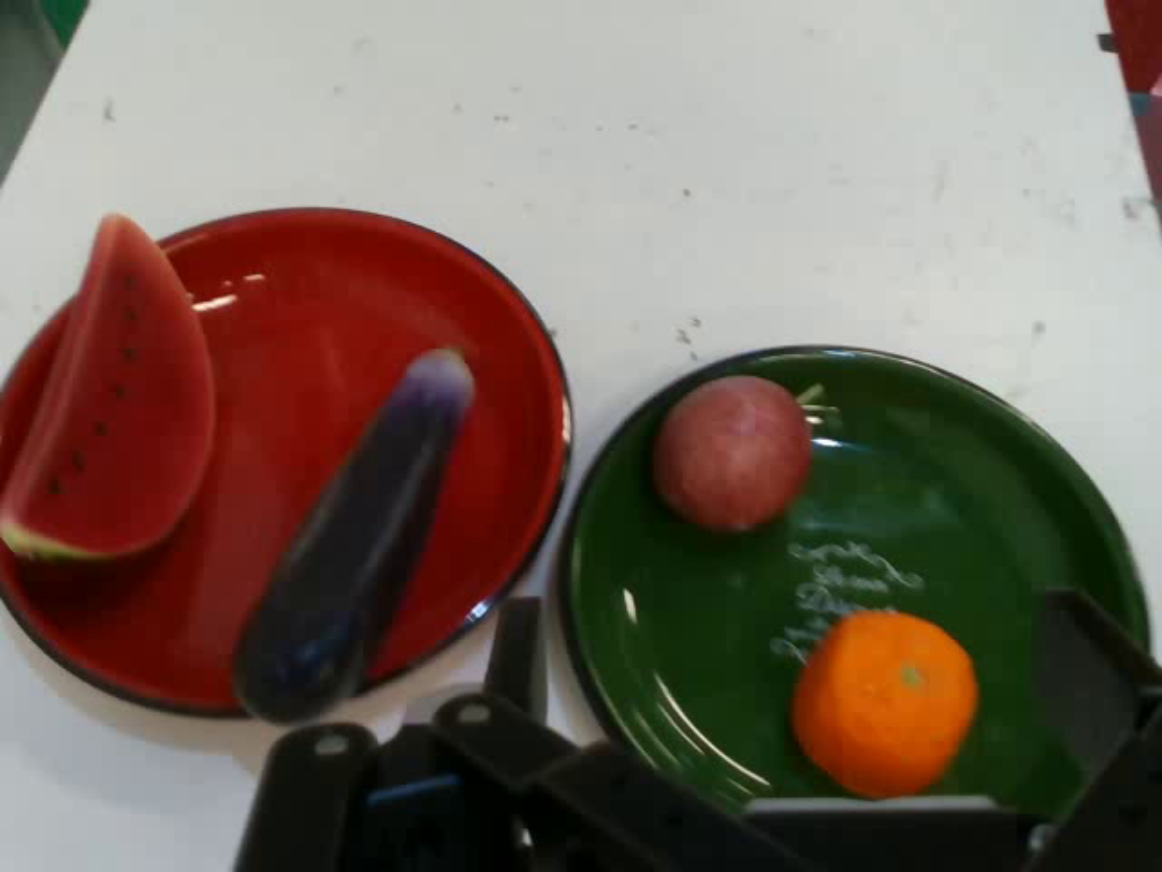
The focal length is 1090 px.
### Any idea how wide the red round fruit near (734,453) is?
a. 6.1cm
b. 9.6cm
a.

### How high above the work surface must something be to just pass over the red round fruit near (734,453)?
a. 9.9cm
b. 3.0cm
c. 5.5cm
c.

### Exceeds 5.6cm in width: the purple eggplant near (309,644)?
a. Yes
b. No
b.

